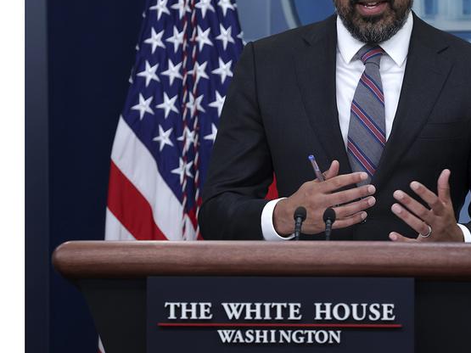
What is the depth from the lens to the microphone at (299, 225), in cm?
344.1
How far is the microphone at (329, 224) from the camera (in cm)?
342.8
